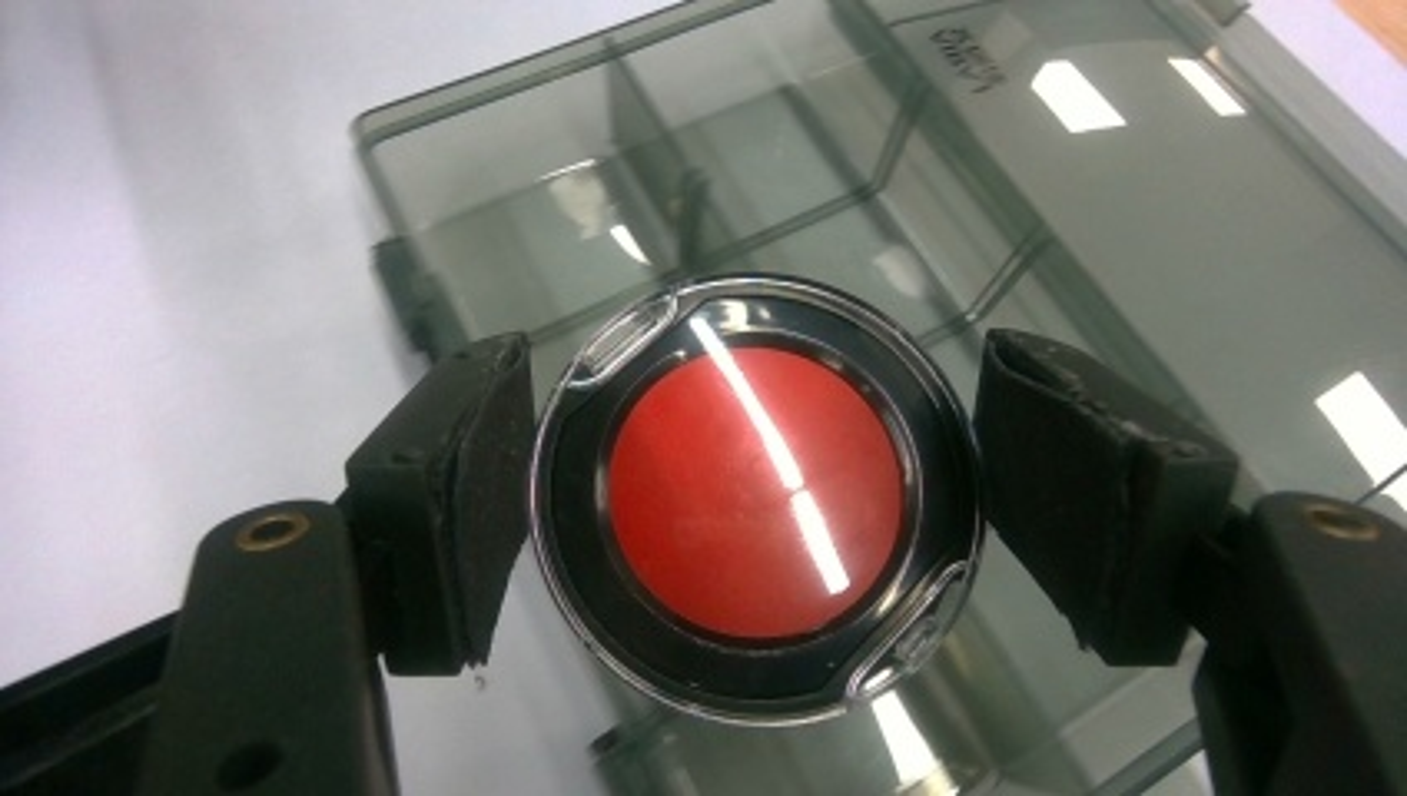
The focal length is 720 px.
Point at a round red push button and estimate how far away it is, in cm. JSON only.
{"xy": [754, 482], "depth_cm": 8.7}
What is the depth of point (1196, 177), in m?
0.221
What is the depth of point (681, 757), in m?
0.155
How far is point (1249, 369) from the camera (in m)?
0.197
